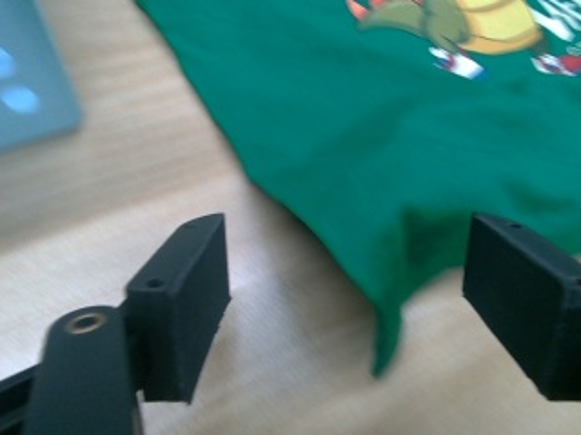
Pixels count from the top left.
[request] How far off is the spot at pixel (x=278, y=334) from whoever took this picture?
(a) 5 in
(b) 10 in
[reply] a
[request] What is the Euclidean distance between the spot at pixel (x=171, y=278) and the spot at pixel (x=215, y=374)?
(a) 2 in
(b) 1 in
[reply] a
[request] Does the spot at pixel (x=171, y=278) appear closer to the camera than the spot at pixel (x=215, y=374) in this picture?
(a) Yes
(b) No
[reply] a
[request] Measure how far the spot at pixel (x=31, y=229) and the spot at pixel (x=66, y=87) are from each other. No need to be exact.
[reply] 2 in.
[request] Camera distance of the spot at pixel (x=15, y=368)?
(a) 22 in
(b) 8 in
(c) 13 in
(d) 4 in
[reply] d
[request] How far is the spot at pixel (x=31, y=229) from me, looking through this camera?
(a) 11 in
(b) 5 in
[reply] b
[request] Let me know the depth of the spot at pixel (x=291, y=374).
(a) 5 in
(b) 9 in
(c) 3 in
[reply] a
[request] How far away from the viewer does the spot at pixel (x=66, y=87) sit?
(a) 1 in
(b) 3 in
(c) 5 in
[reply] c
